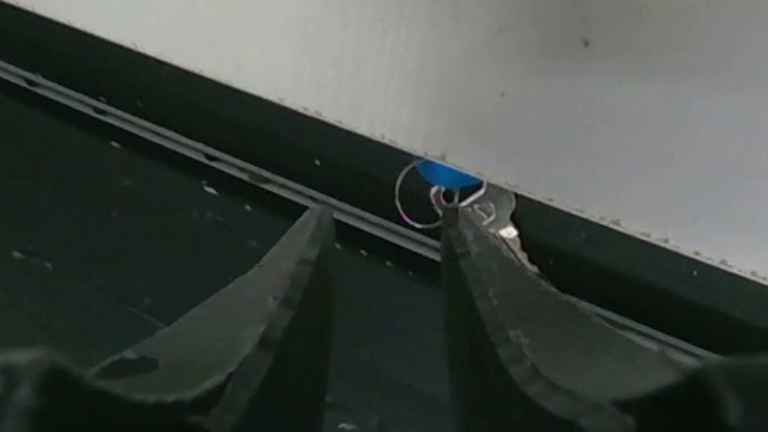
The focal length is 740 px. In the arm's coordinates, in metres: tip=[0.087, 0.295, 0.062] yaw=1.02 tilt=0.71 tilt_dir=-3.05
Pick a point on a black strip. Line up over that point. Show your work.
Black strip: at (729, 315)
Where the gripper would land: (464, 153)
Gap right in the image ≈ 0.066 m
Gap up in the image ≈ -0.044 m
Image right, in the arm's axes = (cos(yaw), sin(yaw)) = (cos(1.02), sin(1.02)) = (0.523, 0.852)
Image up, in the arm's axes = (-sin(yaw), cos(yaw)) = (-0.852, 0.523)
Move = gap right × image right + gap up × image up = 0.066 × (0.523, 0.852) + (-0.044) × (-0.852, 0.523) = (0.072, 0.033) m
Target = tip + move = (0.087, 0.295) + (0.072, 0.033) = (0.159, 0.328) m
Distance to move = √(0.072² + 0.033²) = 0.079 m
Already lined up (within 0.02 m)? 0.079 ≥ 0.02, so no
